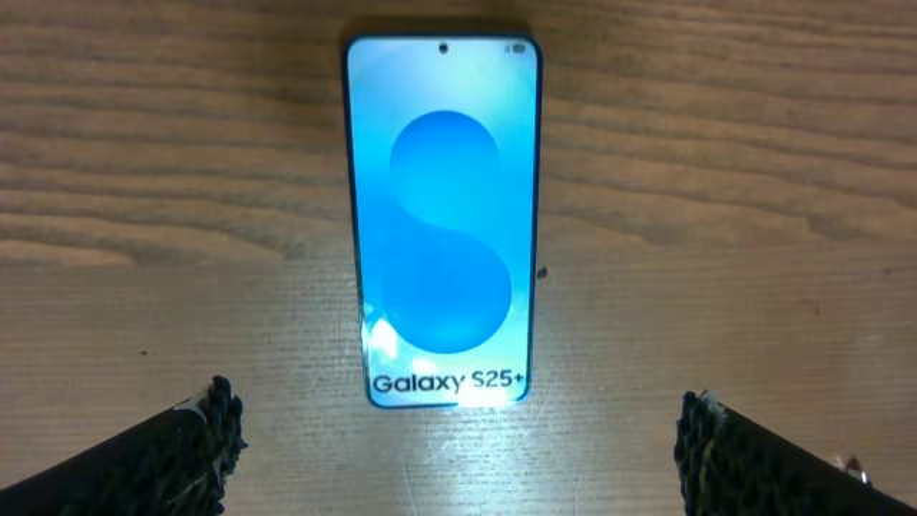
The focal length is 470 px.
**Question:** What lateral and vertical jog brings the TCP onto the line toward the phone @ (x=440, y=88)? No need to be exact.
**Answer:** 1 cm left, 5 cm up.

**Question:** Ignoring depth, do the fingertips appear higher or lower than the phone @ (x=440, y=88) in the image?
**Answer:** Lower.

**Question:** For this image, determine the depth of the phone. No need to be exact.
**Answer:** 18 cm.

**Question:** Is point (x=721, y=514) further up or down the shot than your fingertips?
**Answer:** Down.

